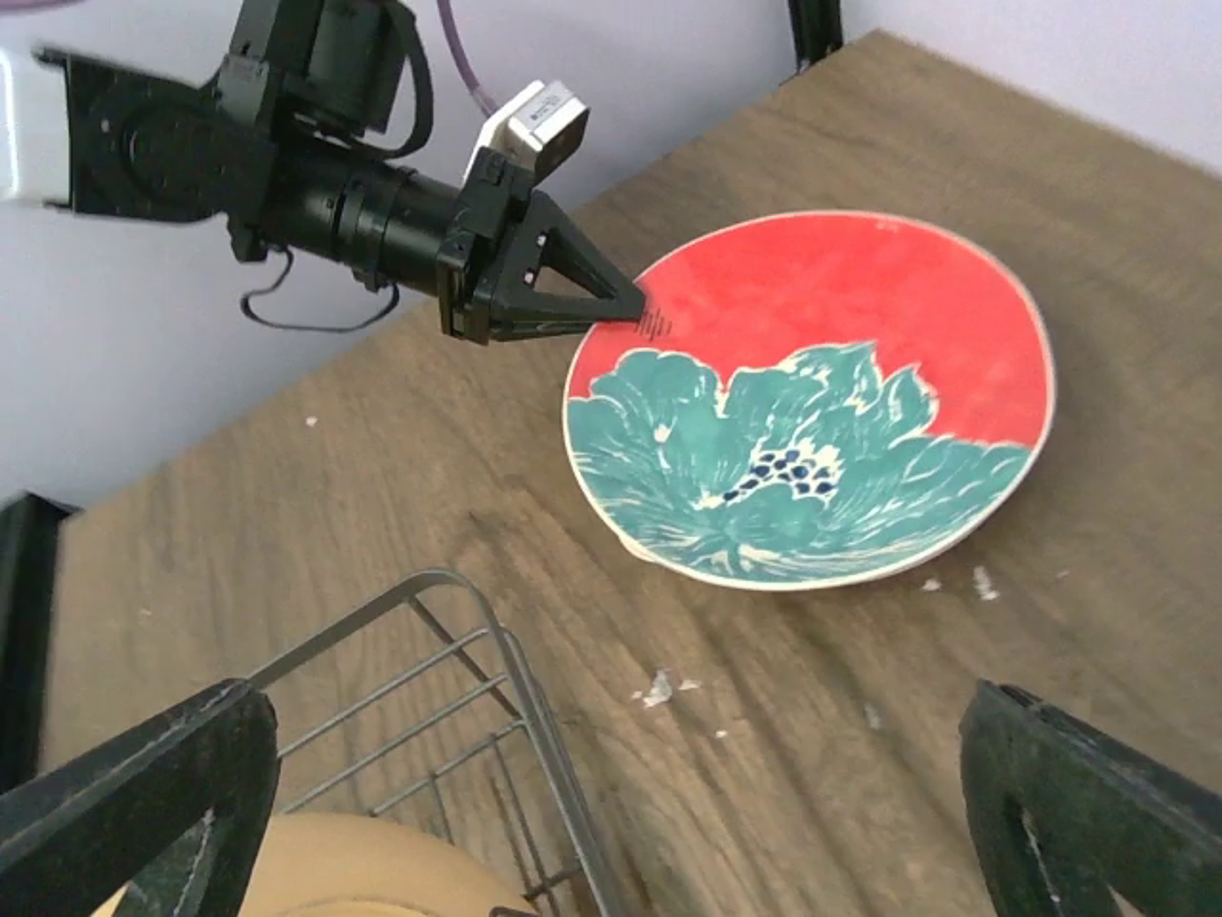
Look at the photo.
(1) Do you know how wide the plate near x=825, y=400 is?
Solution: Somewhere near 20.7 cm.
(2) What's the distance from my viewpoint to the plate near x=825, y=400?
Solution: I'd say 35.1 cm.
